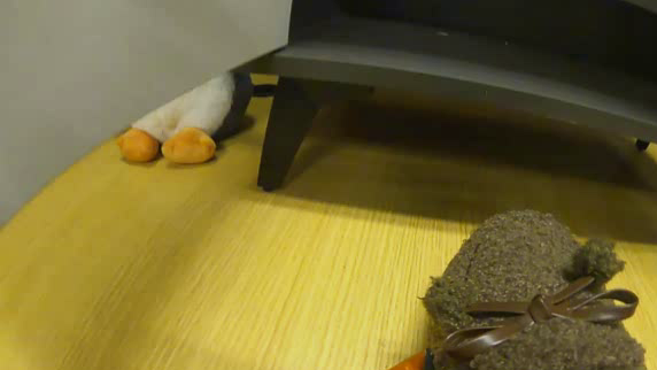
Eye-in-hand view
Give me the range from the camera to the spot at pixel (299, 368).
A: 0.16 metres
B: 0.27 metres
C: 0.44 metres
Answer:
A: 0.16 metres
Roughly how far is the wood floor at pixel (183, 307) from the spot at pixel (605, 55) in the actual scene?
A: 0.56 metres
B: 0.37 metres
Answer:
A: 0.56 metres
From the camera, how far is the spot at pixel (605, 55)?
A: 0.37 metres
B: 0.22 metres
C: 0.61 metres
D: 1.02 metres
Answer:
A: 0.37 metres
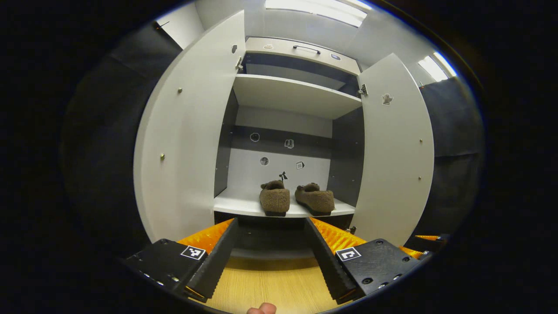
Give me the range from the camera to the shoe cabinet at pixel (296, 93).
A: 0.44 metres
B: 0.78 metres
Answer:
A: 0.44 metres
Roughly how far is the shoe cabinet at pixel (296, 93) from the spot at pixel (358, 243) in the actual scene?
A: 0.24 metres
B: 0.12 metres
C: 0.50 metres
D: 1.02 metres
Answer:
C: 0.50 metres
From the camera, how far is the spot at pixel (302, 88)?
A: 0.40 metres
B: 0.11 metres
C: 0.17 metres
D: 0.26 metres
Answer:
A: 0.40 metres
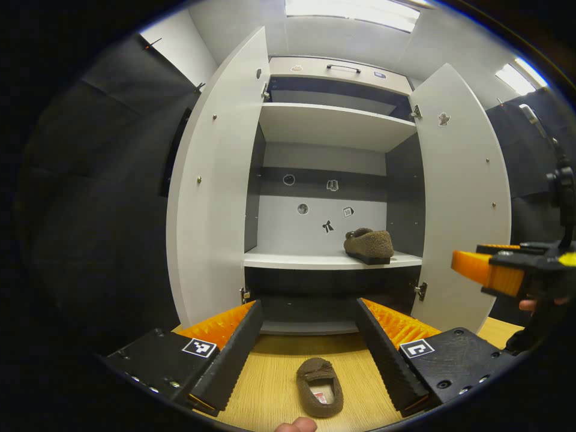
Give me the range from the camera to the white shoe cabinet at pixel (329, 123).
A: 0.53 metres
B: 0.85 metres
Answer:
A: 0.53 metres
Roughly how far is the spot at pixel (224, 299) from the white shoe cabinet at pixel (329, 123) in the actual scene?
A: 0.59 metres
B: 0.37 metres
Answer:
A: 0.59 metres
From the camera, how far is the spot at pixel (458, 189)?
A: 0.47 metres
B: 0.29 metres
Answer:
B: 0.29 metres
